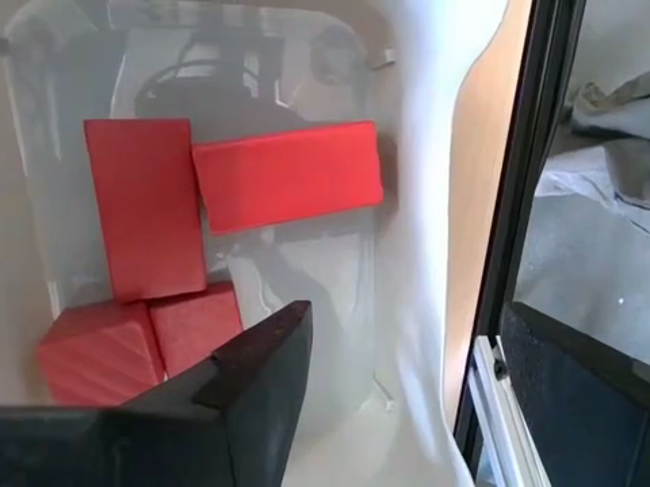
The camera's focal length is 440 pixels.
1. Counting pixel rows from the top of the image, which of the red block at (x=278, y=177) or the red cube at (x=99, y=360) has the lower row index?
the red block
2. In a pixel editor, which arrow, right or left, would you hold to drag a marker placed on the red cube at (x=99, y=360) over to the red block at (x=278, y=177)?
right
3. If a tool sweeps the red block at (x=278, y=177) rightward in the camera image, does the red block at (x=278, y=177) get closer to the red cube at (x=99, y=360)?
no
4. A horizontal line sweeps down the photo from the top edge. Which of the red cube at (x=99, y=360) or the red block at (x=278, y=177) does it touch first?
the red block
